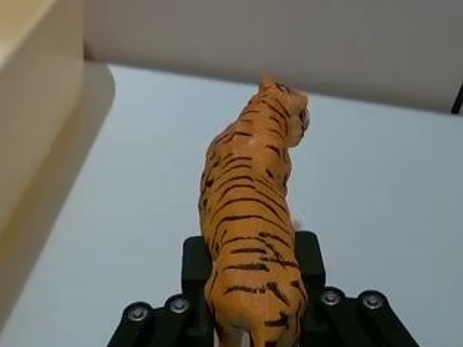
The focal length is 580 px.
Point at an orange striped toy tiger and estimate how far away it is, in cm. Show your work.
Pixel: (249, 220)
Edge pixels: (201, 226), (293, 227)
Size in pixels = sqrt((293 - 201)^2 + (227 - 226)^2) = 92 px
True size ≈ 2.6 cm
Depth = focal length * true size / size in pixels = 580 * 2.6 / 92 = 16.4 cm
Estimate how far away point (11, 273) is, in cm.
22.4
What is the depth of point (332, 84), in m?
0.33
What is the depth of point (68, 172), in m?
0.27
